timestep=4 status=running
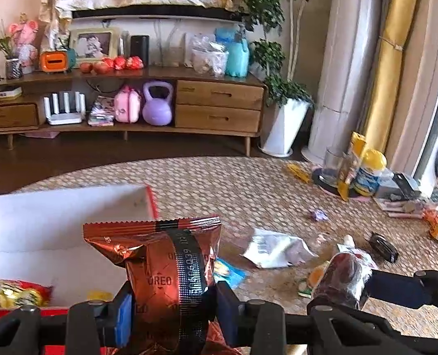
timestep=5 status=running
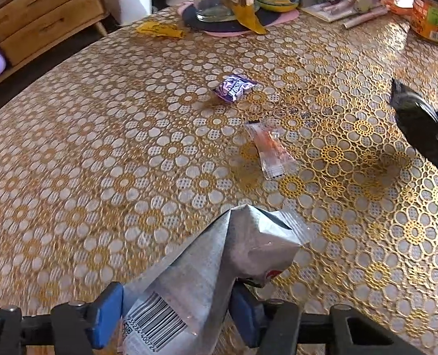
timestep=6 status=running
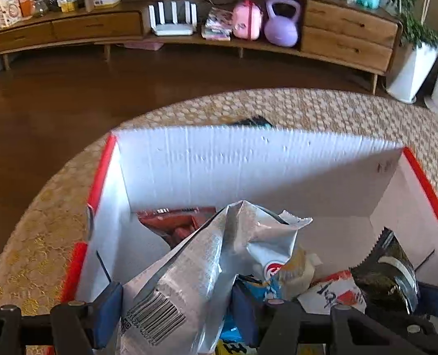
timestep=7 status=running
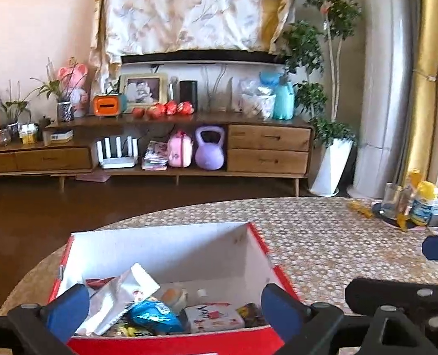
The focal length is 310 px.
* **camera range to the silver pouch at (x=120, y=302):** 0.31 meters
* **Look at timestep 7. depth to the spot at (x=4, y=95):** 1.92 meters
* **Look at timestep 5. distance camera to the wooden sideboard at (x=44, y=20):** 1.09 meters
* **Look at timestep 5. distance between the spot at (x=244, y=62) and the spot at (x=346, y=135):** 0.14 meters
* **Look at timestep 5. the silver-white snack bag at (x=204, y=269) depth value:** 0.13 meters
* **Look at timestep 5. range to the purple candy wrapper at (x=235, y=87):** 0.28 meters
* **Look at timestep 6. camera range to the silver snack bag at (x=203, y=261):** 0.13 meters
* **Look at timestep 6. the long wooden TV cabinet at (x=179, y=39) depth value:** 1.58 meters
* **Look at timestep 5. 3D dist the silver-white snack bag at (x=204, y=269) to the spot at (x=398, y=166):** 0.19 meters
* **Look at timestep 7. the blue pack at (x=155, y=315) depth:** 0.32 meters
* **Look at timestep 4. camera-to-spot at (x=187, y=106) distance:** 1.74 meters
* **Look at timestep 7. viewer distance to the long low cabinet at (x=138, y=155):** 1.99 meters
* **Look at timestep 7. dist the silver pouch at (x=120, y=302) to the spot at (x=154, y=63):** 1.86 meters
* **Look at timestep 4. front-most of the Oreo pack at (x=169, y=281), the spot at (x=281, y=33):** the Oreo pack at (x=169, y=281)
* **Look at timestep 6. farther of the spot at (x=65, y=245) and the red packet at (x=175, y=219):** the spot at (x=65, y=245)
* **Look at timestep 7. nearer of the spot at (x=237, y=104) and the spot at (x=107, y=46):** the spot at (x=107, y=46)
